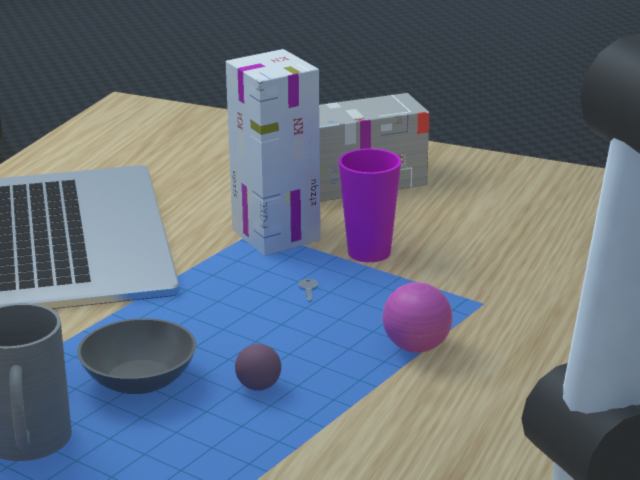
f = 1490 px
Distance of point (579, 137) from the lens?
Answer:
3.50 metres.
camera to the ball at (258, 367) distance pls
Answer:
1.34 metres.
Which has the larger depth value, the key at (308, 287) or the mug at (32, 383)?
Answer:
The key.
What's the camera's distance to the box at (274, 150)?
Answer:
1.56 metres.
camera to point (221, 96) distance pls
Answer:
3.77 metres.
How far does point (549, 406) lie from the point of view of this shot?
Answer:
1.03 metres.
